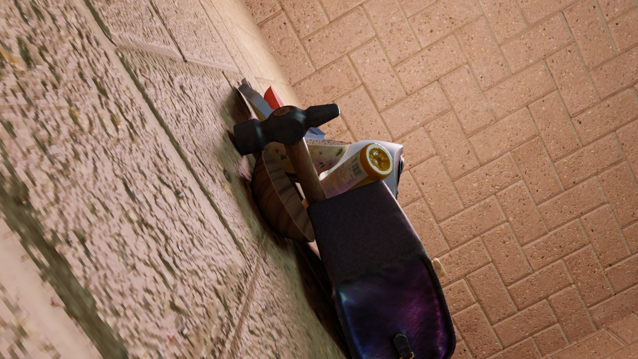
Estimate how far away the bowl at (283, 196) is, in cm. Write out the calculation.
Edge pixels: (259, 154), (312, 242)
Physical span ≈ 11.9 cm
Span in the image = √((312 − 259)² + (242 − 154)²) = 103 px
Focal length ≈ 460 px
Depth = focal length × physical span ÷ span in the image = 460 × 11.9 ÷ 103 = 53.1 cm
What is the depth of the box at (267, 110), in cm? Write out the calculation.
Edge pixels: (240, 81), (324, 138)
Physical span ≈ 15.9 cm
Span in the image = √((324 − 240)² + (138 − 81)²) = 102 px
Depth = focal length × physical span ÷ span in the image = 460 × 15.9 ÷ 102 = 71.7 cm
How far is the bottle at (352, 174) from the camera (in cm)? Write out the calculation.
Edge pixels: (325, 196), (389, 152)
Physical span ≈ 11.8 cm
Span in the image = √((389 − 325)² + (196 − 152)²) = 78 px
Depth = focal length × physical span ÷ span in the image = 460 × 11.8 ÷ 78 = 69.6 cm
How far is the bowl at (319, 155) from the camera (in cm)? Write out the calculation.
Edge pixels: (269, 153), (349, 143)
Physical span ≈ 12.1 cm
Span in the image = √((349 − 269)² + (153 − 143)²) = 81 px
Depth = focal length × physical span ÷ span in the image = 460 × 12.1 ÷ 81 = 68.7 cm
